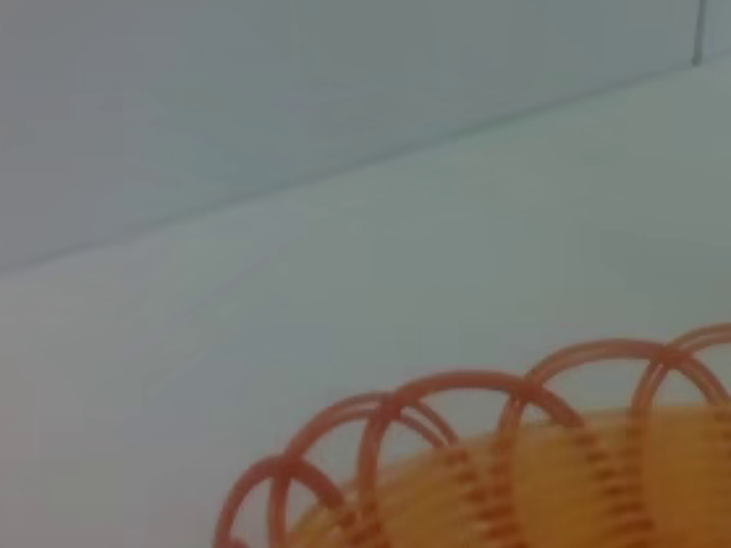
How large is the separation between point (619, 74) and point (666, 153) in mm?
71

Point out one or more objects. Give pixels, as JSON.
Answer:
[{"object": "basket", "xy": [407, 447]}]

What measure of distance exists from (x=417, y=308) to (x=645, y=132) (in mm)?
178

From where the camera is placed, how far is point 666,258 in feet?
1.650

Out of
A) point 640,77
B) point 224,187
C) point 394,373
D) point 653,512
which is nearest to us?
point 653,512

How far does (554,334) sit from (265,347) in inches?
3.22

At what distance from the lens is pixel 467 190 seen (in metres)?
0.549

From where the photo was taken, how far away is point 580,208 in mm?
537

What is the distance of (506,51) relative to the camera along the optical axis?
0.590 metres

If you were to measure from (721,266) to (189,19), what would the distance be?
182mm

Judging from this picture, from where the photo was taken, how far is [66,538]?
362mm

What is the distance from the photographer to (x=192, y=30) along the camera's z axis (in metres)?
0.487

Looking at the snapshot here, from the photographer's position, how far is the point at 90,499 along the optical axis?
376 mm

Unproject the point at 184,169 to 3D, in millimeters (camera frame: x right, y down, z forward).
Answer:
(-57, -33, 508)

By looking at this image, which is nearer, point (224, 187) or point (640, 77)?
point (224, 187)

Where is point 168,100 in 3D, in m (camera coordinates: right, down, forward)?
(-0.060, -0.053, 0.492)

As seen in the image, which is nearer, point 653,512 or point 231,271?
point 653,512

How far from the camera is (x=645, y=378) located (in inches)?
16.36
